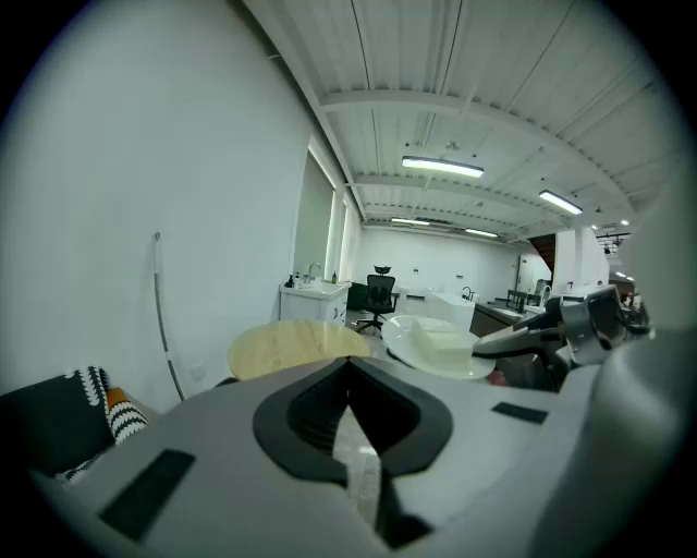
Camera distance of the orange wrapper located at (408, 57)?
not found

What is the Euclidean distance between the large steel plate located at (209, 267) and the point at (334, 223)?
no large steel plate visible

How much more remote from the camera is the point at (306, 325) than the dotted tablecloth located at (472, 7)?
no dotted tablecloth in view

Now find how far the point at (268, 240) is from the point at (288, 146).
roughly 871mm

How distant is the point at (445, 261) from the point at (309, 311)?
roughly 4511mm

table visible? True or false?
true

